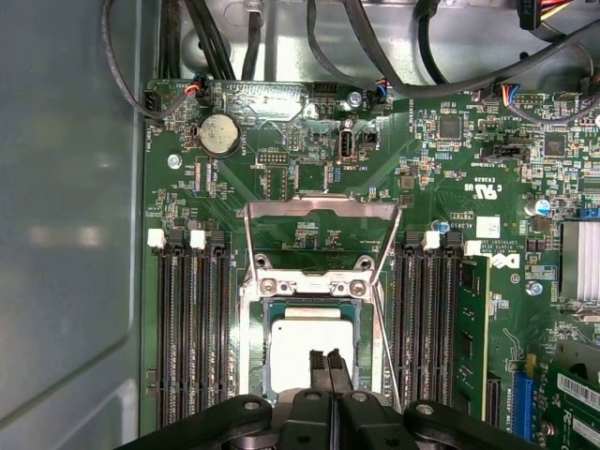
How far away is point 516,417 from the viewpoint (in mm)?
202

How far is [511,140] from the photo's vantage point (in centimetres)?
20.1

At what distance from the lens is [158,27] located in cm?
21.0

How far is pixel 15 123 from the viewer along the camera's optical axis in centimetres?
11.0

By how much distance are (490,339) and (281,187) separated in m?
0.14

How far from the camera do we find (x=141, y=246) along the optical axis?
198 millimetres

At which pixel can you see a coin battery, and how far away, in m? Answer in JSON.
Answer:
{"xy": [218, 134], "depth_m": 0.194}

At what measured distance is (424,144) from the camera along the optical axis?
0.20 m

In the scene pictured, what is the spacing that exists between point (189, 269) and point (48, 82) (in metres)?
0.10

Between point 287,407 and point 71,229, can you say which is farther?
point 71,229

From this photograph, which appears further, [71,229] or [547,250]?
[547,250]

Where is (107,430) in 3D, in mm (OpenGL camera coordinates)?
(-92, -96, -178)

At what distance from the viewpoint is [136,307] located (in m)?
0.20

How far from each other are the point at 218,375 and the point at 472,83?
0.20 m

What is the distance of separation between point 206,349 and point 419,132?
164mm

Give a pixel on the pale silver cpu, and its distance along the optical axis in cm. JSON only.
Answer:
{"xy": [302, 337], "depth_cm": 19.3}

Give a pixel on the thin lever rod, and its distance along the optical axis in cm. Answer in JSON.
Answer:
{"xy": [392, 375], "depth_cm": 20.1}

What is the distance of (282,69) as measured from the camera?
0.704 ft

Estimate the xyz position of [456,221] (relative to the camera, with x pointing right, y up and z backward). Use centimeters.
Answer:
(8.7, 0.6, -20.3)

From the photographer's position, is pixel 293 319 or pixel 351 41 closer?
pixel 293 319
